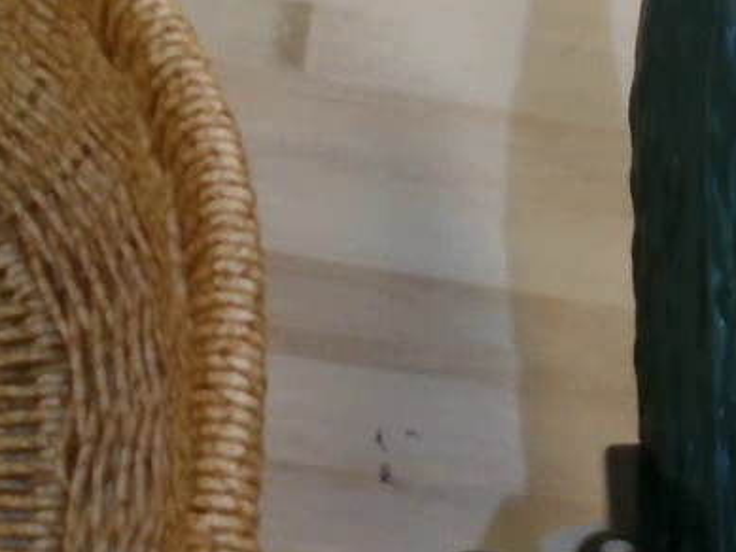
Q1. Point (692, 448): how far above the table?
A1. Point (692, 448) is 9.2 cm above the table.

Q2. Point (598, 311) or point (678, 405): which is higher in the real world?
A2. The one that's higher is point (678, 405).

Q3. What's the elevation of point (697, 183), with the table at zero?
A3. Point (697, 183) is 10.3 cm above the table.

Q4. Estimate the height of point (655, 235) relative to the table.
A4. Point (655, 235) is 9.5 cm above the table.

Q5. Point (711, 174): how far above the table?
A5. Measured up from the table, point (711, 174) is at 10.4 cm.

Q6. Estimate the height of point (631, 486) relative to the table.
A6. Measured up from the table, point (631, 486) is at 8.8 cm.

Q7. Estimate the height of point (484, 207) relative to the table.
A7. Relative to the table, the height of point (484, 207) is 0.0 cm.

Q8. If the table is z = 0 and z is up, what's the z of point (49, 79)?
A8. Relative to the table, the height of point (49, 79) is 2.6 cm.

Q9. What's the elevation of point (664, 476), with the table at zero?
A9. Measured up from the table, point (664, 476) is at 8.7 cm.

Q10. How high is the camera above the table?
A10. The camera is 24.4 cm above the table.

